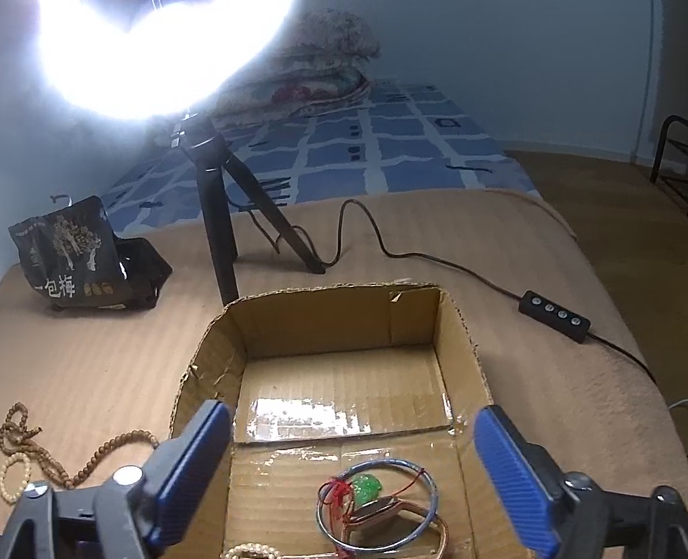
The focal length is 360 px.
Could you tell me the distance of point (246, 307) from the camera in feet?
0.837

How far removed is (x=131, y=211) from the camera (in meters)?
0.633

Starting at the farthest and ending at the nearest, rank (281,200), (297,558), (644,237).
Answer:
(644,237) → (281,200) → (297,558)

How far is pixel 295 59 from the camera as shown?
85.4cm

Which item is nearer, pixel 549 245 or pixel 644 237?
pixel 549 245

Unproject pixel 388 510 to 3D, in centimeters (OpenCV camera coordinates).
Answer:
(2.4, 12.4, 16.2)

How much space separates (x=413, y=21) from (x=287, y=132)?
2.765 ft

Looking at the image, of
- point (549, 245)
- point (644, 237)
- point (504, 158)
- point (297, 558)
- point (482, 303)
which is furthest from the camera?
point (644, 237)

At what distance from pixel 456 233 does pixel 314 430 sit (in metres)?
0.280

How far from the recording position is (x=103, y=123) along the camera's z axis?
2.612 feet

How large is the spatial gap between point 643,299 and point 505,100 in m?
1.056

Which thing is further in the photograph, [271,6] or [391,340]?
[391,340]

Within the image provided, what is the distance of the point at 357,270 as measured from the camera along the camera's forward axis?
371 millimetres

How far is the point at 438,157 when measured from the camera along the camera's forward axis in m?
0.625

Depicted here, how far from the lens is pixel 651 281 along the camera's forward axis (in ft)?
2.436

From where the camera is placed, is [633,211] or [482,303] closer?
[482,303]

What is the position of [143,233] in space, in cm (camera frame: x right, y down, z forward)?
(-33.6, -8.2, 52.8)

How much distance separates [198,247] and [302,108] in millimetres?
691

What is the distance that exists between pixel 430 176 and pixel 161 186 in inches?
22.17

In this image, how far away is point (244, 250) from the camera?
0.429 metres

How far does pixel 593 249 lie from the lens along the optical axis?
2.894 ft

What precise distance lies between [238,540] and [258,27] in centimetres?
32.6

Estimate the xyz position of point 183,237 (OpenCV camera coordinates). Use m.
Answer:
(-0.232, -0.063, 0.477)
